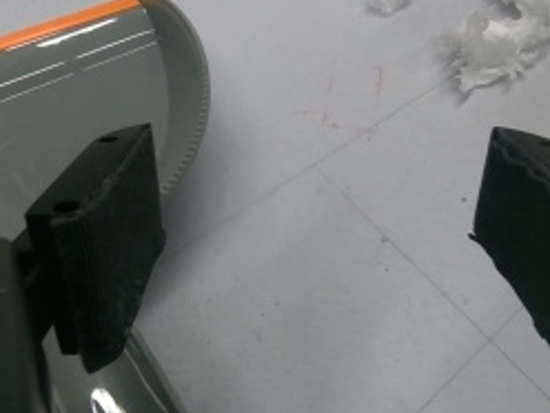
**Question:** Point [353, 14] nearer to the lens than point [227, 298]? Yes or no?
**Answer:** no

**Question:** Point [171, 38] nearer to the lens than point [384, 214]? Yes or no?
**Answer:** no

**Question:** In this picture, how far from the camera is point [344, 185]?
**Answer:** 7.7 in

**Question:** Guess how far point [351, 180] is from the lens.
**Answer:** 7.7 in

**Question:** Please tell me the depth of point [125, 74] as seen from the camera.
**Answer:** 8.7 in

